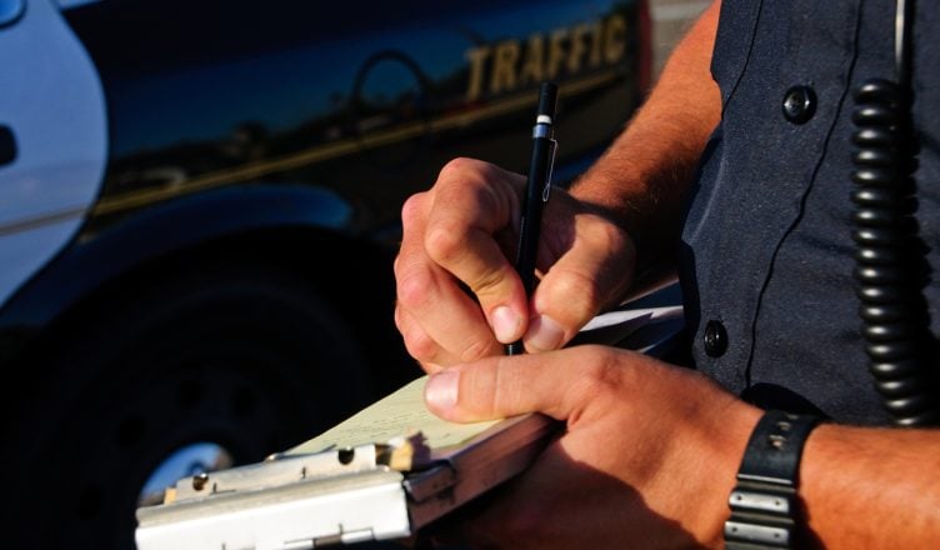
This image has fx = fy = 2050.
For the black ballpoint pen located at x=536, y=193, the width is one centimetre.
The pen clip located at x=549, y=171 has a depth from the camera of ninety-four centimetres.
